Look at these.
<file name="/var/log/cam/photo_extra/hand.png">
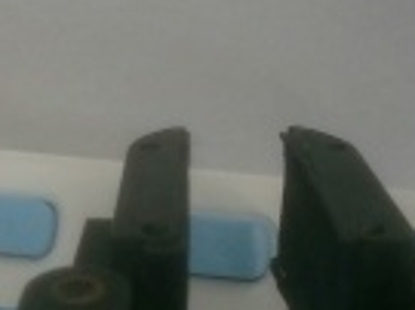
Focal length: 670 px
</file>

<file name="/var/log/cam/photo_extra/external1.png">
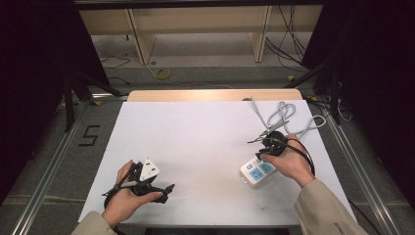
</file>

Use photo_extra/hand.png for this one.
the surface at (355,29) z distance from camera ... 17.4 centimetres
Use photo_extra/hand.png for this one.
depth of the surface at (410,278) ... 7.4 centimetres
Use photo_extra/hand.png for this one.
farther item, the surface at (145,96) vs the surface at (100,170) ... The surface at (145,96)
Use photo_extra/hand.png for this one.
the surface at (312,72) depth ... 17.1 centimetres
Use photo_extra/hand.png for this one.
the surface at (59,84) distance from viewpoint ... 16.9 centimetres
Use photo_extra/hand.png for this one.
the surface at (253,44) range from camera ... 17.2 centimetres
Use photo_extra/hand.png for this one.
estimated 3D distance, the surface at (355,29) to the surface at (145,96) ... 5.7 centimetres
